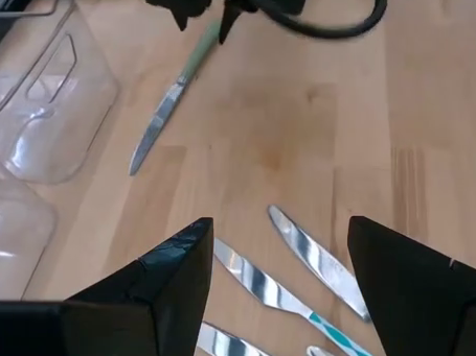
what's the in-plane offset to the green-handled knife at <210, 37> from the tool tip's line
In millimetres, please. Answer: Jog 59 mm to the left and 76 mm up.
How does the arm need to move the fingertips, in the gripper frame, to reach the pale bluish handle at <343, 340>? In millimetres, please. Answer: 52 mm to the right, 123 mm down and 77 mm forward to reach the pale bluish handle at <343, 340>.
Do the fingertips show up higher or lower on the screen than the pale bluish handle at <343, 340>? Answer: In the image, the fingertips appear higher than the pale bluish handle at <343, 340>.
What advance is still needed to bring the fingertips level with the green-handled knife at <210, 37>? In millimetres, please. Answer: Around 350 mm to go.
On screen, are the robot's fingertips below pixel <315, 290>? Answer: No.
